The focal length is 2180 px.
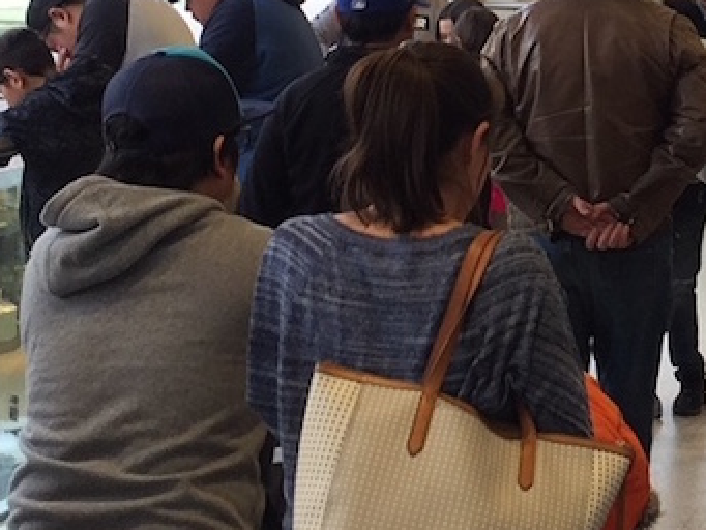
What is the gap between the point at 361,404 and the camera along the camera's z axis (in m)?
2.83

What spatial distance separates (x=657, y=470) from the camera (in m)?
7.00

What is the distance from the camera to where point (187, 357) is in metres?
3.15

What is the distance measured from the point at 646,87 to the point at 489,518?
310cm

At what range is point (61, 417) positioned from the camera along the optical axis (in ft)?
10.4

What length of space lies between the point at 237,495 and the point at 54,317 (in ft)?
1.22

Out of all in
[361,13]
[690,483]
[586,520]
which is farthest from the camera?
[690,483]

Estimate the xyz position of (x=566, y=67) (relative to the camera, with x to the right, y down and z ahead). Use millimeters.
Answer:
(568, -527, 5773)

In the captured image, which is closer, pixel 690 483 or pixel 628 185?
pixel 628 185

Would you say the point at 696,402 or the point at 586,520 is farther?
the point at 696,402

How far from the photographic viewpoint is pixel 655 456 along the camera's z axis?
715 cm

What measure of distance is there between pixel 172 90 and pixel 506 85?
2779 millimetres

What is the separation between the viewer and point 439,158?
297 cm

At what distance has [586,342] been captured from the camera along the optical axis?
5.90m

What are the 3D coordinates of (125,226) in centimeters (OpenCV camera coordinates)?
(-32, -6, 313)

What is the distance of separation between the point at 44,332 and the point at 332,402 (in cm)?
58

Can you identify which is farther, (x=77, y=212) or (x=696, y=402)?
(x=696, y=402)

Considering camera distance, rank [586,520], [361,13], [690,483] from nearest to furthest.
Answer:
[586,520] < [361,13] < [690,483]

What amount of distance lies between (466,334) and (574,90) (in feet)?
9.85

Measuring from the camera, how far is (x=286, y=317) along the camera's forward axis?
298 cm

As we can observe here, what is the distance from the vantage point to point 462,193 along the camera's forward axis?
119 inches

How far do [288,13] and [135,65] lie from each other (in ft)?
10.6

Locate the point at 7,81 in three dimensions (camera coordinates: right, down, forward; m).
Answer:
(-1.04, -0.56, 6.64)
